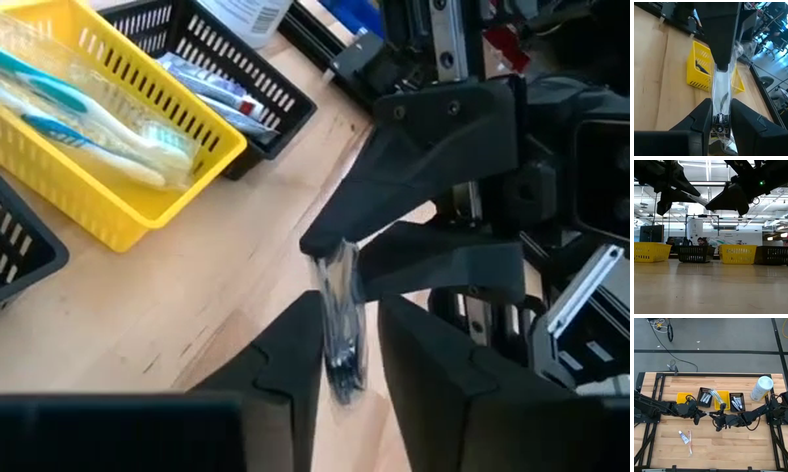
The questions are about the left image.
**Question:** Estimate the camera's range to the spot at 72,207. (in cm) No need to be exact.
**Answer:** It's roughly 24 cm from the lens.

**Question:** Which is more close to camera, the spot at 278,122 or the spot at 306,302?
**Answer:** Looks like the spot at 306,302.

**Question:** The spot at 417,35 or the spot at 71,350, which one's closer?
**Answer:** The spot at 417,35, it seems.

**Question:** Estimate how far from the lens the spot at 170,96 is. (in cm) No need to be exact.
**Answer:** Roughly 29 cm from the viewpoint.

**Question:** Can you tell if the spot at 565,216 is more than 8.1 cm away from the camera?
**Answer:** yep

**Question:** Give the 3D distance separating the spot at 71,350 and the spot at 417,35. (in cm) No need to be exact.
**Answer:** I'd say 22 cm.

